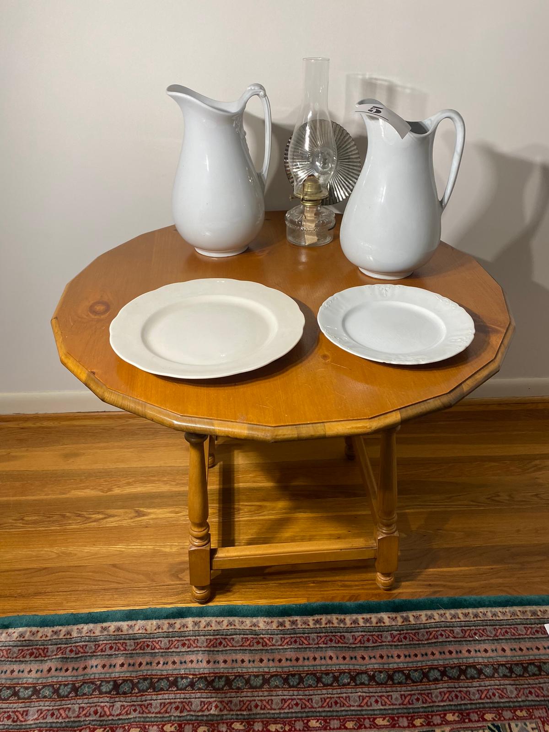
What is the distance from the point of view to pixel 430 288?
3.94 feet

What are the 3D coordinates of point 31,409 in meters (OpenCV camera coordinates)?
(-0.73, 0.13, 1.89)

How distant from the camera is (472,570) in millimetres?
1405

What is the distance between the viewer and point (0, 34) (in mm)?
1411

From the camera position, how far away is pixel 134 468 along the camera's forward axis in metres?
1.70

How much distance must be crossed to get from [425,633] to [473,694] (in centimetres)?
14

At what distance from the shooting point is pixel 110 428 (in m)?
1.85

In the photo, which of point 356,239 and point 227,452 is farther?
point 227,452

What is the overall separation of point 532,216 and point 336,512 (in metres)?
0.95

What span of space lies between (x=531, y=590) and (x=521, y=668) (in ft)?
0.67

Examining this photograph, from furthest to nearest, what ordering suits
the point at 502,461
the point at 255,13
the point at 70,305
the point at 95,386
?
the point at 502,461
the point at 255,13
the point at 70,305
the point at 95,386

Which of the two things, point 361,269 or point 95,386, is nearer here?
point 95,386

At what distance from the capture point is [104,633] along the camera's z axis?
1259 millimetres

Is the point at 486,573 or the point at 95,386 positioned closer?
the point at 95,386

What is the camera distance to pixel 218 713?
1.12m

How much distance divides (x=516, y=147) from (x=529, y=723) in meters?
1.29

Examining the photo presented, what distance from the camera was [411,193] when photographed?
3.70 feet

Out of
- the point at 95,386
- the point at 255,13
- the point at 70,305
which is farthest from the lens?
the point at 255,13

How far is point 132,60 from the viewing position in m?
1.44

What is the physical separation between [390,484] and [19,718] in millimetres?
795

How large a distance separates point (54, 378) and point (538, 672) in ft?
4.72

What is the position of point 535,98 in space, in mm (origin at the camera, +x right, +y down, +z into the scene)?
(635, -653, 1537)

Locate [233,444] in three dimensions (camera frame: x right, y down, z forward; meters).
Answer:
(-0.12, 0.22, 1.79)
